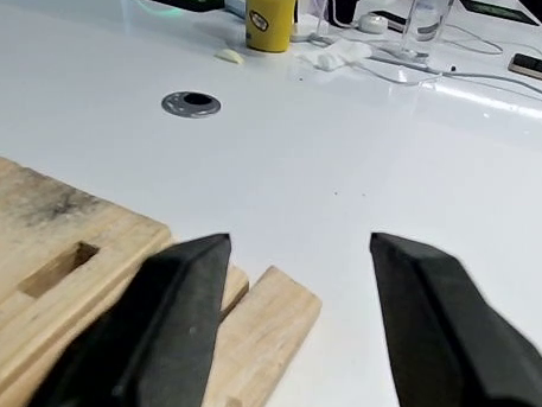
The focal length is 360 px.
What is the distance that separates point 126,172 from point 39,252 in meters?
0.116

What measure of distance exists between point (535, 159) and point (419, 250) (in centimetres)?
40.3

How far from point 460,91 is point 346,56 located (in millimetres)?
180

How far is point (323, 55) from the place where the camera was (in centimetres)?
55.6

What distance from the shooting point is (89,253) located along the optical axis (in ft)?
0.610

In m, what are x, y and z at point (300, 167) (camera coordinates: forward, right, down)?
(0.319, 0.026, -0.031)

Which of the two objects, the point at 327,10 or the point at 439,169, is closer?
the point at 439,169

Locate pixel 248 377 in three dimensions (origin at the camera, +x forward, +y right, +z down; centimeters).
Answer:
(13.9, -0.9, 7.0)

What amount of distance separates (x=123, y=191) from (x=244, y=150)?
4.41 inches

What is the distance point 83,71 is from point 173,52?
0.437 ft

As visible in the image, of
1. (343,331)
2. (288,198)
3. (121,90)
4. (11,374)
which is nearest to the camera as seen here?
(11,374)

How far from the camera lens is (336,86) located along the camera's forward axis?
0.495m

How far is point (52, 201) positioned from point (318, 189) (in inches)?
7.18

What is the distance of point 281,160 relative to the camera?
324 millimetres

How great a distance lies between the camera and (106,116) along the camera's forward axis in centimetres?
34.9

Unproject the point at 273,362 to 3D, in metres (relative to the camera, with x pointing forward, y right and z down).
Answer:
(0.145, 0.001, 0.066)

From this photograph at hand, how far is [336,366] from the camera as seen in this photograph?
6.75 inches

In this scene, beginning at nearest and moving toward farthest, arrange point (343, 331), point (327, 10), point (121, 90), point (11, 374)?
1. point (11, 374)
2. point (343, 331)
3. point (121, 90)
4. point (327, 10)

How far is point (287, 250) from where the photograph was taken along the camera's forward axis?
0.767ft

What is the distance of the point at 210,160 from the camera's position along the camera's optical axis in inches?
12.25

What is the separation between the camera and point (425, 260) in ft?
0.234

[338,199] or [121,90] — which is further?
[121,90]

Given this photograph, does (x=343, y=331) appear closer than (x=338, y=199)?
Yes
